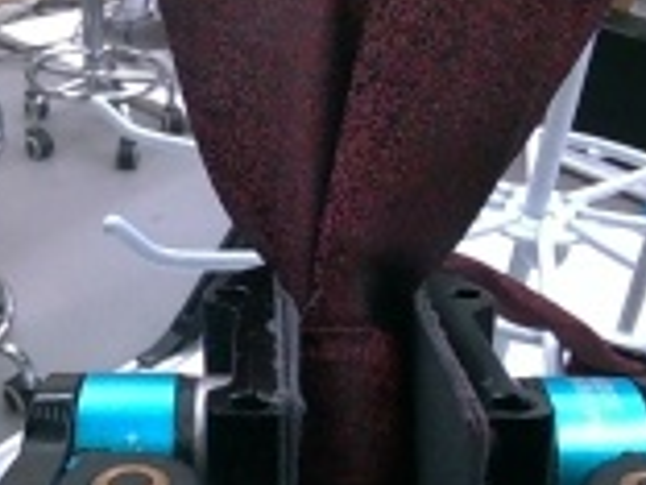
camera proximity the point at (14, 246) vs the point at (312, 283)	point at (312, 283)
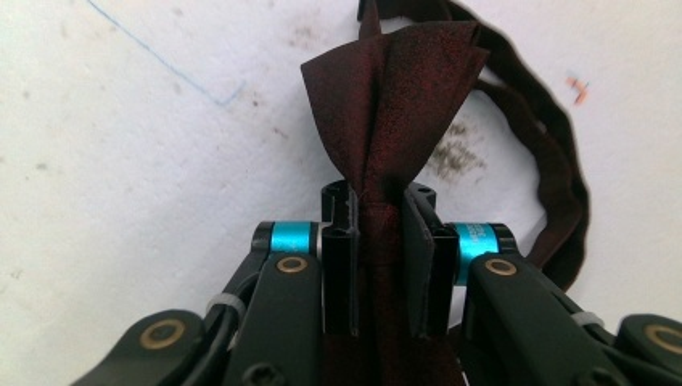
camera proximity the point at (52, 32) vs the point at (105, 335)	point at (105, 335)
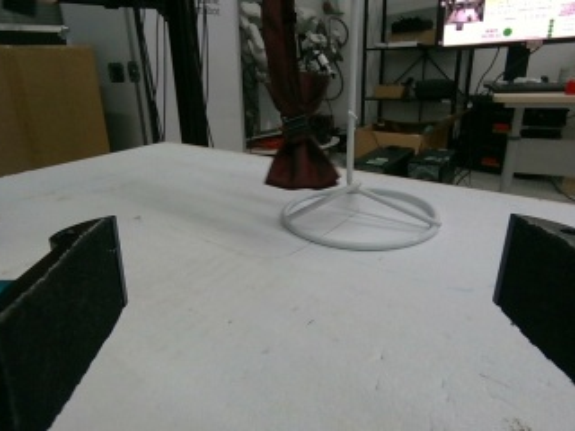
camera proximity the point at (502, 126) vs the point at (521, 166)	point at (521, 166)
